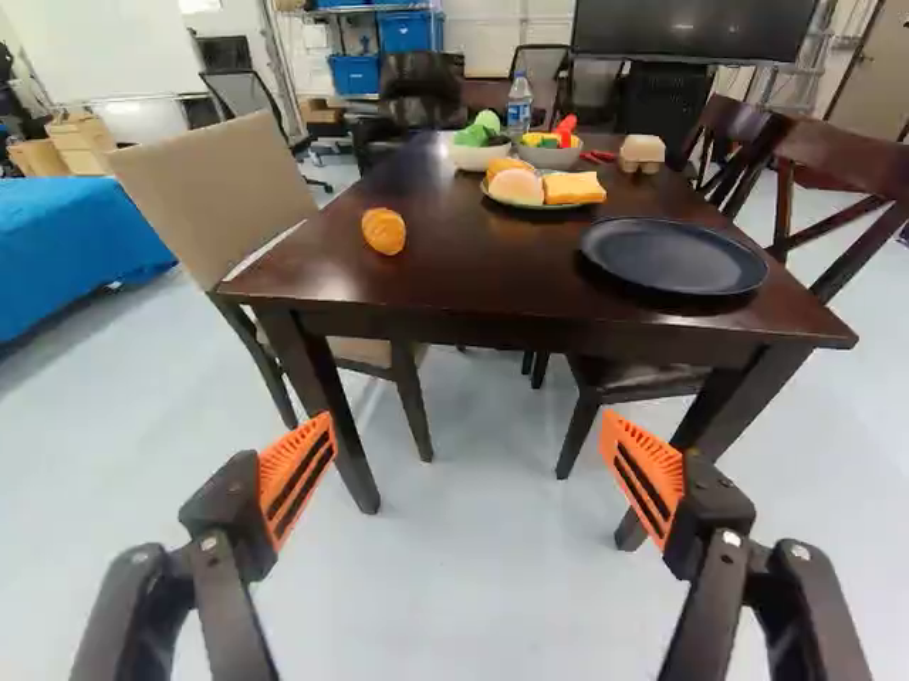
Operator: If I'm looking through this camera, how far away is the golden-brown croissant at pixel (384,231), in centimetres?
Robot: It's about 51.4cm away.
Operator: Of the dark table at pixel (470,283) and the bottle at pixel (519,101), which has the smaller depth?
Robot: Closer: the dark table
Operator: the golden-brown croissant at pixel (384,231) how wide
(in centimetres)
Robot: My estimate is 6.8cm.
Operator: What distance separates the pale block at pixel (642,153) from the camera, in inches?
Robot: Looks like 32.8in.
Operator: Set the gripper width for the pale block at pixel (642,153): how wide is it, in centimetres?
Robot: I'd say 10.6cm.
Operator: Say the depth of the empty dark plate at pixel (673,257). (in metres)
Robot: 0.506m.
